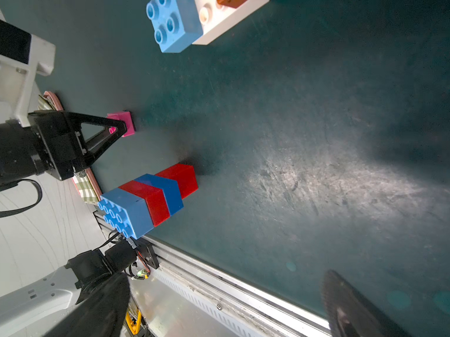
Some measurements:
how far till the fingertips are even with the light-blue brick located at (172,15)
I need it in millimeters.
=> ~109 millimeters
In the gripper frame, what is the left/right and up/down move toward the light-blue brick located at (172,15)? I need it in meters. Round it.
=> 0.03 meters left, then 0.12 meters up
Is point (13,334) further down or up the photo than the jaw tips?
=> down
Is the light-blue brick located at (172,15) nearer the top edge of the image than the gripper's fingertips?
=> yes
